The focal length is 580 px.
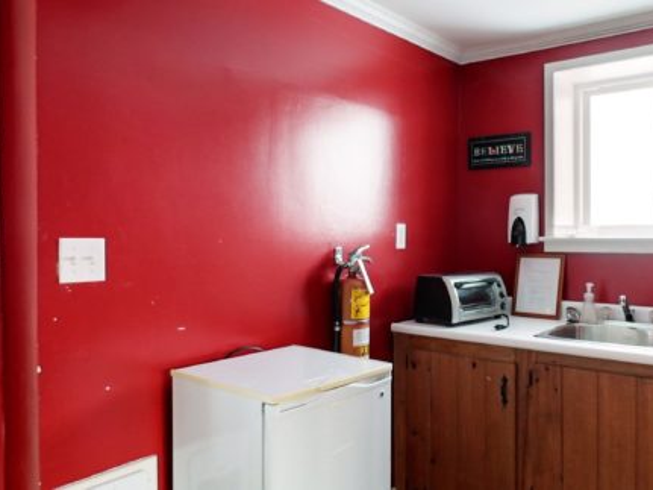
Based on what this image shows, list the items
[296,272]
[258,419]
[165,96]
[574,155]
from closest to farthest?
[258,419]
[165,96]
[296,272]
[574,155]

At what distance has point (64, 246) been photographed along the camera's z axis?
5.38 feet

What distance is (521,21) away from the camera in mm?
2620

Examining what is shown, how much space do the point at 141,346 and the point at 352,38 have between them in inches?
60.6

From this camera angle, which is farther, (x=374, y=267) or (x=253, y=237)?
(x=374, y=267)

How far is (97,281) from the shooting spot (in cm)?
171

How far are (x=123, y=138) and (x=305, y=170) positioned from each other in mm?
745

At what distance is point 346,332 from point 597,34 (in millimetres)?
1821

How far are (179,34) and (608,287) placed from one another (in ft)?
6.99

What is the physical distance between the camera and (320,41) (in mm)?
2374

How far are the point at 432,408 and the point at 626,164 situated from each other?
1.54 meters

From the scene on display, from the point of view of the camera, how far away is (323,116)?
7.86 feet

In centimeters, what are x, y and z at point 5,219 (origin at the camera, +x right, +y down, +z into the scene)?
(-83, -7, 162)

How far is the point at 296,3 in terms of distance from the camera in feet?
7.50

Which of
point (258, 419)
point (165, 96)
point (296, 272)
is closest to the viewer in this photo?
point (258, 419)

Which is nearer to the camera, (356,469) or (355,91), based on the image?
(356,469)

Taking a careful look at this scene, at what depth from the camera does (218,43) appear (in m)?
2.02

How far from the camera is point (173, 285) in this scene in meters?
1.90

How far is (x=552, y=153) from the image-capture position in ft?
9.16

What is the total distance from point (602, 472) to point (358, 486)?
96 cm

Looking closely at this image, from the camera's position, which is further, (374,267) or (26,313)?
(374,267)

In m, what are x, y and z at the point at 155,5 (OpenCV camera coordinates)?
(-0.51, -0.73, 1.84)

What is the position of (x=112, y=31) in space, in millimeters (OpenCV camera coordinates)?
(-600, -609, 1734)
